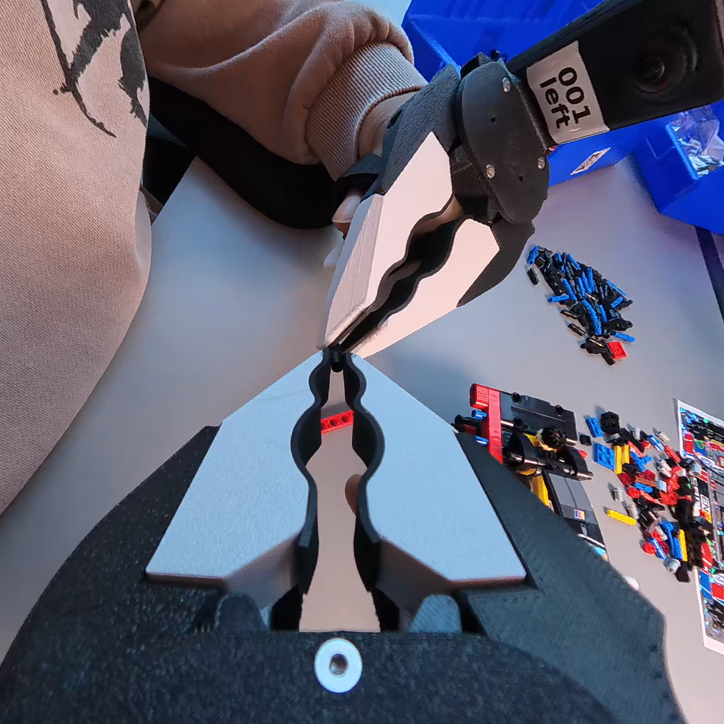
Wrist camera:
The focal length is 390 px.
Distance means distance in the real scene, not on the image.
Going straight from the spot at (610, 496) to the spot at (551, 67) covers 10.9 in.
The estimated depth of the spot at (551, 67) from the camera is 7.4 in.
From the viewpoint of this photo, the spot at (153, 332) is 8.8 in away.
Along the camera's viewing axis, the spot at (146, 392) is 8.1 in out.
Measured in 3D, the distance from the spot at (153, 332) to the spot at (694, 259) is 24.8 in.
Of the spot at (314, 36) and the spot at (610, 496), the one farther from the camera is the spot at (610, 496).
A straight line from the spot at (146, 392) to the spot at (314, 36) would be 9.2 in long.
